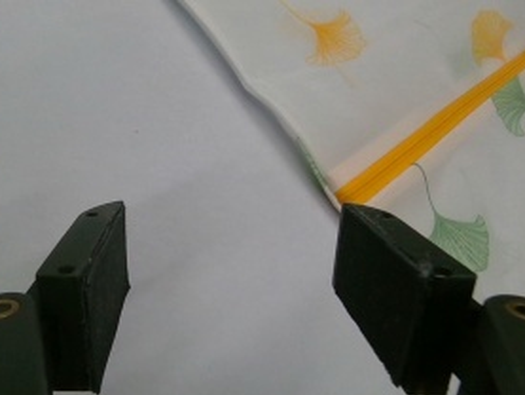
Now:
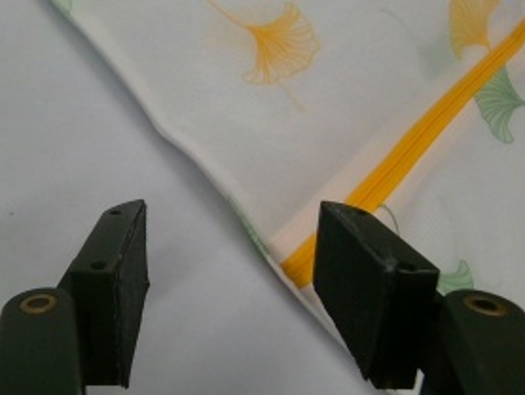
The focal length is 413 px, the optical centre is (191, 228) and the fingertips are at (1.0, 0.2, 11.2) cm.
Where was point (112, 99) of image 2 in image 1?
[208, 61]
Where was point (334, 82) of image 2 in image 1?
[378, 71]
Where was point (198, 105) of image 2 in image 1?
[272, 73]
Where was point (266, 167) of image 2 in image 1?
[325, 122]
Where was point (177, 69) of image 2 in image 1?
[256, 46]
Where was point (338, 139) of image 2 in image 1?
[381, 110]
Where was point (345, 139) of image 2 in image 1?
[386, 111]
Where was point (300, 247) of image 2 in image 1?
[352, 181]
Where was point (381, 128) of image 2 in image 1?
[415, 108]
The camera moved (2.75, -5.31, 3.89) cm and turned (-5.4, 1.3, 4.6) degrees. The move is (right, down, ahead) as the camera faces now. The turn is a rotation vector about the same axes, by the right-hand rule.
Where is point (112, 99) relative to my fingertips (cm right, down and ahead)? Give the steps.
Same point in image 1: (208, 61)
Lens distortion: small
Without the rotation = (208, 61) rotated by (5.4, -1.3, -4.6) degrees = (184, 13)
Shift in y = 13 - 99 = -86 px
Pixels from centre = 13 - 228 = -215 px
Depth = (focal length * move down - pixels from centre * move ahead) / shift = (413 * (-5.31) - (-215) * 3.89) / (-86) = (-2193.03 - (-836.35)) / (-86) = -1356.68 / (-86) = 15.8 cm
Right of the camera = (x - centre x) * depth / focal length = (112 - 191) * 15.8 / 413 = -3.0 cm
Down from the camera = (y - centre y) * depth / focal length = (99 - 228) * 15.8 / 413 = -4.9 cm
From the fingertips = (right, down, depth) - fingertips = (-3.0, -4.9, 15.8) - (1.0, 0.2, 11.2) = (-4.0, -5.1, 4.6) cm
If I closed now, would that point be between the fingertips? no
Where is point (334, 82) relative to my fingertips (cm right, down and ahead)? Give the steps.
Same point in image 1: (378, 71)
Lens distortion: small
Without the rotation = (378, 71) rotated by (5.4, -1.3, -4.6) degrees = (359, 12)
Shift in y = 12 - 82 = -70 px
Pixels from centre = 12 - 228 = -216 px
Depth = (focal length * move down - pixels from centre * move ahead) / shift = (413 * (-5.31) - (-216) * 3.89) / (-70) = (-2193.03 - (-840.24)) / (-70) = -1352.79 / (-70) = 19.3 cm
Right of the camera = (x - centre x) * depth / focal length = (334 - 191) * 19.3 / 413 = 6.7 cm
Down from the camera = (y - centre y) * depth / focal length = (82 - 228) * 19.3 / 413 = -6.8 cm
From the fingertips = (right, down, depth) - fingertips = (6.7, -6.8, 19.3) - (1.0, 0.2, 11.2) = (5.7, -7.0, 8.1) cm
If I closed now, would that point be between the fingertips? no
